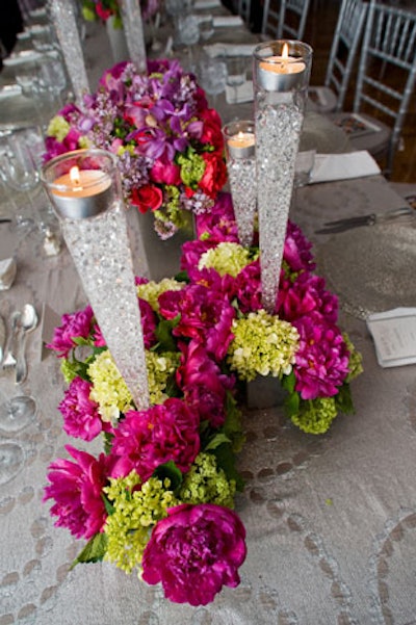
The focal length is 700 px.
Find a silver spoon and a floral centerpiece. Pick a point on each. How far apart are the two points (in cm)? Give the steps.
Silver spoon: at (26, 329), depth: about 114.7 cm
Floral centerpiece: at (191, 409), depth: about 81.8 cm
Difference across the image: about 29.2 cm
Depth difference = 114.7 - 81.8 = 32.9 cm
Distance = sqrt(difference across the image^2 + depth difference^2) = sqrt(29.2^2 + 32.9^2) = 44.0 cm
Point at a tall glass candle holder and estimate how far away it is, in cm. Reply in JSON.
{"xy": [278, 146], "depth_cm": 79.4}
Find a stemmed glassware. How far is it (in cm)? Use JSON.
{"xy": [235, 73], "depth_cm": 175.4}
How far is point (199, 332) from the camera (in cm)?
88.7
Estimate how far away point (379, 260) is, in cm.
124.0
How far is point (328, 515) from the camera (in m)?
0.882
